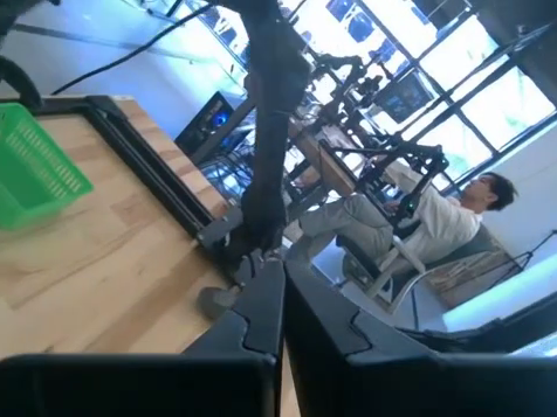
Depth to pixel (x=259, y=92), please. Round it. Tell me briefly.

Approximately 0.4 m.

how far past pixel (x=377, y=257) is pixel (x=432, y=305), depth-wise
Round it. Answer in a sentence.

The gap is 2.5 m.

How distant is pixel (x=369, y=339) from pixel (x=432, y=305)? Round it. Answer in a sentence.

My estimate is 5.2 m.

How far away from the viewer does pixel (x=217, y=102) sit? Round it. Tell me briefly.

Roughly 2.5 m.

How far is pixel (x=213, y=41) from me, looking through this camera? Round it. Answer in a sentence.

The depth is 4.4 m.

